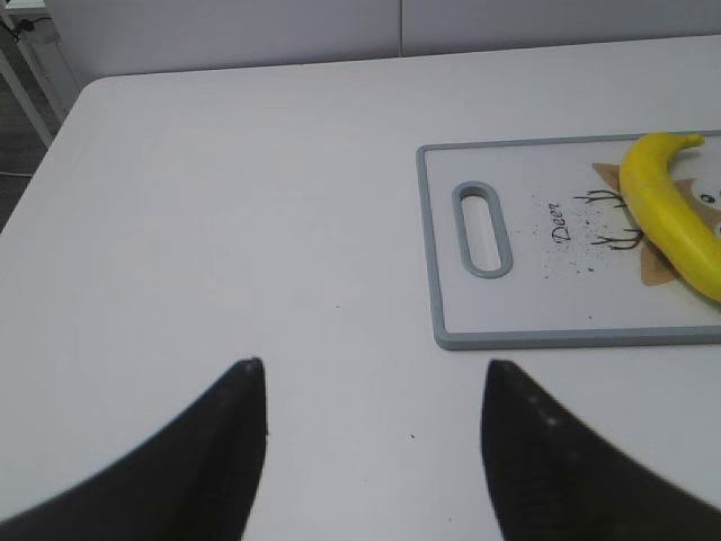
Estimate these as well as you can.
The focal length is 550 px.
What's the range from the camera to the board located at (x=507, y=304) in cm? Return JSON.
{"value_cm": 41.8}
Depth estimate for point (x=567, y=62), please. (Unit: cm) Return JSON.
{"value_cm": 64.2}
Work out how far point (x=655, y=246) is from the camera's viewpoint. (Unit: cm) Return JSON.
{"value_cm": 44.6}
Please estimate how far point (x=567, y=62) lies from the board located at (x=507, y=304). (Unit: cm) Return JSON.
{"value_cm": 36.5}
Based on this photo, what's the distance between point (x=523, y=280) and point (x=662, y=62) in cm? Return JSON.
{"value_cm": 37.2}
How far is point (x=655, y=246) to point (x=670, y=504) in cm? Return JSON.
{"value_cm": 42.6}
